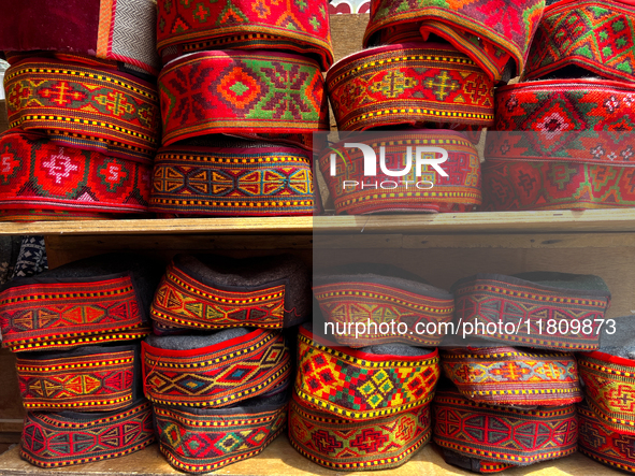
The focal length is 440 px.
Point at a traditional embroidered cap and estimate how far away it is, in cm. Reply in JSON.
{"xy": [243, 97], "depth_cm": 45.6}
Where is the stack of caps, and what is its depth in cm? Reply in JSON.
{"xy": [221, 356], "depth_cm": 49.2}
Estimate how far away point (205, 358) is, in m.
0.487
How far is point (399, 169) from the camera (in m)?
0.456
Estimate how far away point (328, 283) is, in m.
0.479
